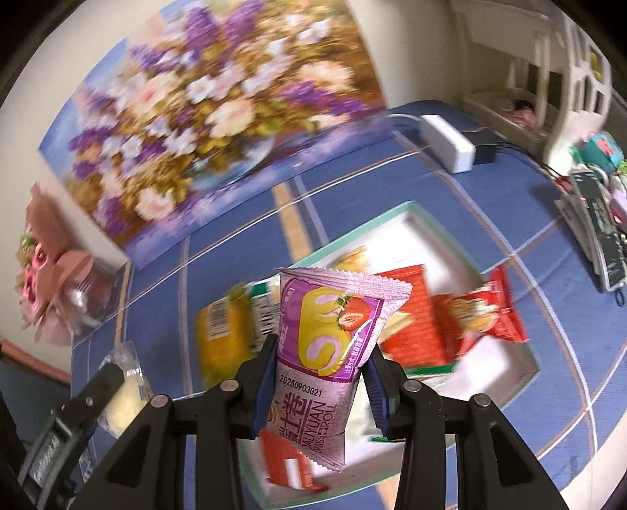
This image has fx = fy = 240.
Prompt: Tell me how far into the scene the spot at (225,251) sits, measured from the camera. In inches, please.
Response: 14.2 in

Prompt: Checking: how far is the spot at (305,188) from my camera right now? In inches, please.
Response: 14.5 in

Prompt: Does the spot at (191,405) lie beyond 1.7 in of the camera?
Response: Yes

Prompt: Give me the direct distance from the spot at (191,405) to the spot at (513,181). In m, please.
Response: 0.429 m

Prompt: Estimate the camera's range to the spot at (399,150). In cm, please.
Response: 34.5 cm

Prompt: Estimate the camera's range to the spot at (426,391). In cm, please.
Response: 7.1 cm

